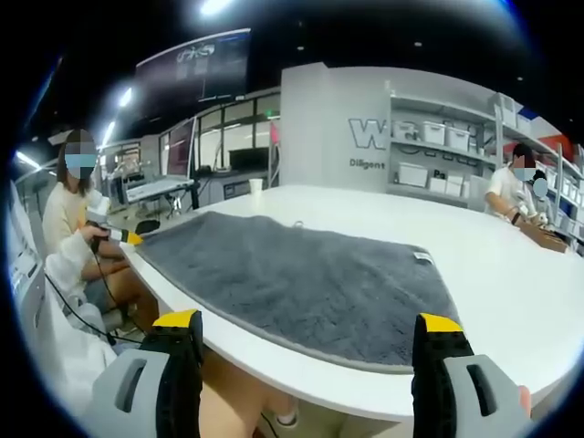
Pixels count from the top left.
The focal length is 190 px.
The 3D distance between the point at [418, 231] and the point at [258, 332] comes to fifty-four centimetres.
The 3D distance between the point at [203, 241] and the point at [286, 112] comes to two hundred ninety-four centimetres.
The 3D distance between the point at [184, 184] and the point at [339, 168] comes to two hundred fifty-three centimetres.
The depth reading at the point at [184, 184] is fifty-nine centimetres.
